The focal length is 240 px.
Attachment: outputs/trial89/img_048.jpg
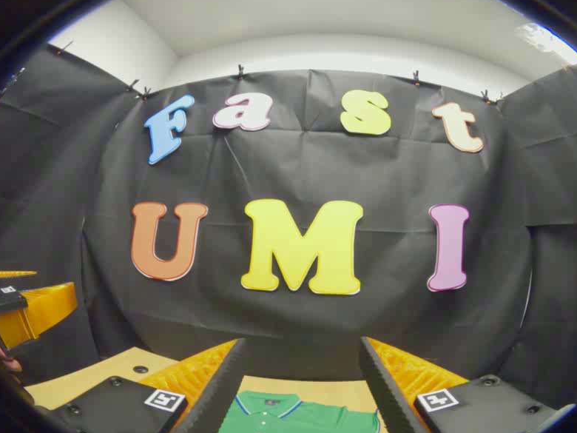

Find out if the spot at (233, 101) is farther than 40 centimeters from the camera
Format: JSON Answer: {"value": true}
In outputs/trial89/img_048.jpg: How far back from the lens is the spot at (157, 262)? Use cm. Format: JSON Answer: {"value_cm": 71.7}
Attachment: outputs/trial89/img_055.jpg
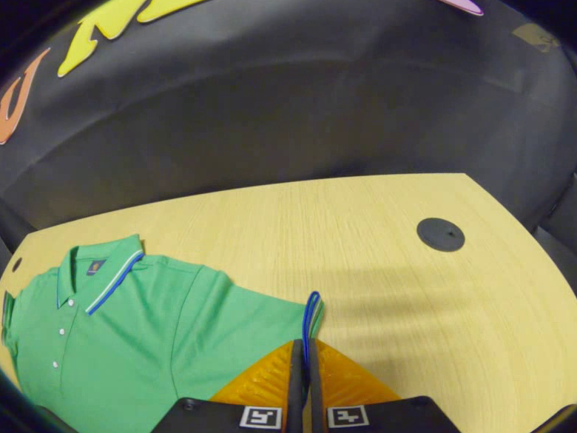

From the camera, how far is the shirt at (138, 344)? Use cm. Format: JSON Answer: {"value_cm": 13.7}
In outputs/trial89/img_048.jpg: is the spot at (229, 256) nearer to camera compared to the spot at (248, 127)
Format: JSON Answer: {"value": true}
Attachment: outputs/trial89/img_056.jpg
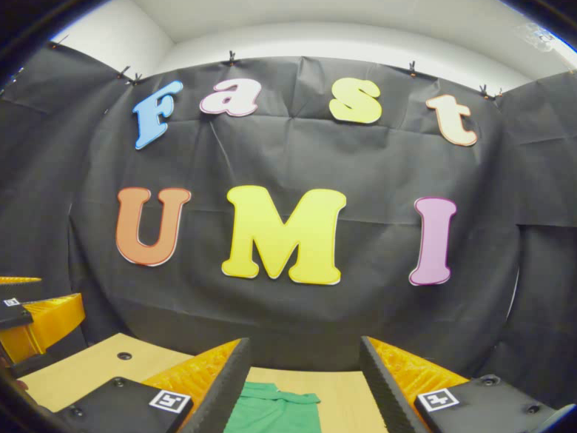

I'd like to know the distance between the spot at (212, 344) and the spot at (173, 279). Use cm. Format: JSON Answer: {"value_cm": 27.5}
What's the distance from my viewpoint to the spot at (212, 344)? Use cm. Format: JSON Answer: {"value_cm": 63.8}
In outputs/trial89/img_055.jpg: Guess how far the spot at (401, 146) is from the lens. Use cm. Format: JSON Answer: {"value_cm": 30.3}
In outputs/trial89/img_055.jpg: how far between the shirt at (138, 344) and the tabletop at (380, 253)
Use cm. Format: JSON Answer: {"value_cm": 22.9}
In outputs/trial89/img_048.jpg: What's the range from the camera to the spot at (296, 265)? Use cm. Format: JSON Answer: {"value_cm": 67.9}
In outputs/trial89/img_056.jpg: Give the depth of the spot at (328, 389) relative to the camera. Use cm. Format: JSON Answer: {"value_cm": 49.9}
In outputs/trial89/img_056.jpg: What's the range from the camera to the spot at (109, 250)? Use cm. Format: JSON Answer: {"value_cm": 69.9}
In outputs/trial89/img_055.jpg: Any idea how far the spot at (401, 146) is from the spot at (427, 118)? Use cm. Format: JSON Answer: {"value_cm": 6.5}
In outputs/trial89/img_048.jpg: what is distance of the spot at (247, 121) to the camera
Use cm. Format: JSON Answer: {"value_cm": 84.7}
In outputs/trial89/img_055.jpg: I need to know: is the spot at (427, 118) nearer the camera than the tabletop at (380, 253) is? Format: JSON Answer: {"value": false}
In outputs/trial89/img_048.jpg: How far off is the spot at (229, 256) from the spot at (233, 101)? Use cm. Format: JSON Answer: {"value_cm": 71.9}
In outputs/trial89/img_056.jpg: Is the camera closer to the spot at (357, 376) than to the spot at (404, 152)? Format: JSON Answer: {"value": true}
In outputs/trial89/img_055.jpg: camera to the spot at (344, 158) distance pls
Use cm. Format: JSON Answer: {"value_cm": 32.3}
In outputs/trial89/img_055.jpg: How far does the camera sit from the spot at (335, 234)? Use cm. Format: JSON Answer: {"value_cm": 22.8}
